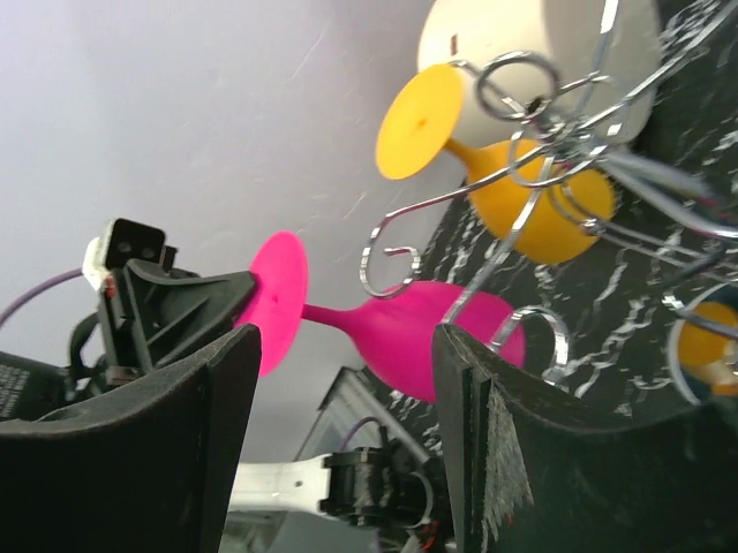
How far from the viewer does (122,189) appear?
0.606m

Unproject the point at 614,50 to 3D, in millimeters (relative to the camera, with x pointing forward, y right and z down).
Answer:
(480, 261, -247)

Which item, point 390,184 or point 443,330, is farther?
point 390,184

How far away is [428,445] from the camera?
0.613 m

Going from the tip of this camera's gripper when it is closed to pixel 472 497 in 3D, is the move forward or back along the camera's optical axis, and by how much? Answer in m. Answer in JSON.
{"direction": "back", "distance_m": 0.051}

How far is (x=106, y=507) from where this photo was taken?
6.0 centimetres

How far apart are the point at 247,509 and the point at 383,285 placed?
42.2 centimetres

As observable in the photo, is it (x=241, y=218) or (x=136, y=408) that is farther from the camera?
(x=241, y=218)

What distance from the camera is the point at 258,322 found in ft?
0.768

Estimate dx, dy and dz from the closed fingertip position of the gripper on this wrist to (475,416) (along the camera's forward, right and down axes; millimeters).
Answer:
(-54, 30, 12)

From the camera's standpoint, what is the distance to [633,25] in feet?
1.648

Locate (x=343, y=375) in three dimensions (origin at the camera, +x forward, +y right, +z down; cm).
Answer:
(83.6, -4.9, 17.3)

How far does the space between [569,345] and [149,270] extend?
43.8 cm

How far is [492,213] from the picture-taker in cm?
32.6

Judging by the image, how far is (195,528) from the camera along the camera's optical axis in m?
0.090

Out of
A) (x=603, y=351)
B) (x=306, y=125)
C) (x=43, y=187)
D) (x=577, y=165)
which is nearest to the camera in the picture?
(x=577, y=165)

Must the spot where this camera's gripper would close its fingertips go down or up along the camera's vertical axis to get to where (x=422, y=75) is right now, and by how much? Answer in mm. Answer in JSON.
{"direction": "up", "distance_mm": 147}

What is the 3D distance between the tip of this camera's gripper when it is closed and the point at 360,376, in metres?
0.669

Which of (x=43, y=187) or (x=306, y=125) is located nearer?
(x=43, y=187)

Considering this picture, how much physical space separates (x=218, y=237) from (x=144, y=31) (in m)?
0.279

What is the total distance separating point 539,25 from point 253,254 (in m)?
0.486

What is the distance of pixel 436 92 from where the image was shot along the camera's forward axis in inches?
10.65

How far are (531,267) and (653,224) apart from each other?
15.1 centimetres

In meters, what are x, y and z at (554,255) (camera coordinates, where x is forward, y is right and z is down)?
(0.343, 0.140, -0.019)

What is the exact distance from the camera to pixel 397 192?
30.61 inches

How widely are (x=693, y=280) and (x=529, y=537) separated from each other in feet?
1.513

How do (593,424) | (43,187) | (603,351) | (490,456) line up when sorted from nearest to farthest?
1. (593,424)
2. (490,456)
3. (603,351)
4. (43,187)
